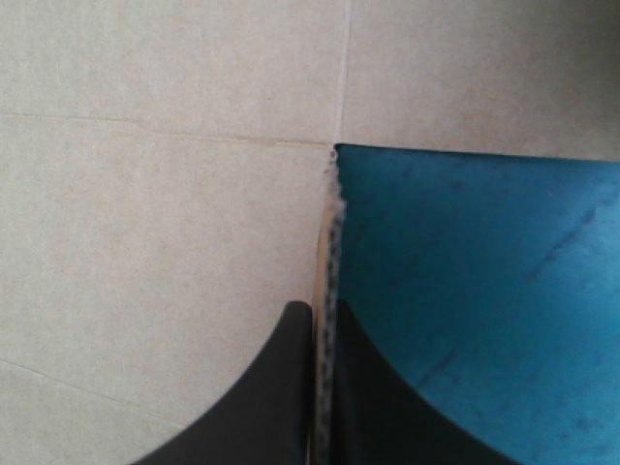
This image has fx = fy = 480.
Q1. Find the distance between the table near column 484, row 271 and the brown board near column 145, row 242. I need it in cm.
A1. 11.5

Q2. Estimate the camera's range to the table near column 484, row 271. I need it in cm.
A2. 13.0

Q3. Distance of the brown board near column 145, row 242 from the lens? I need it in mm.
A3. 174

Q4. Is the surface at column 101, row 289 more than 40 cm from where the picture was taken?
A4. no

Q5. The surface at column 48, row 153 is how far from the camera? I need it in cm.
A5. 18.9

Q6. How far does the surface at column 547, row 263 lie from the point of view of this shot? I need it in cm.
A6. 12.4

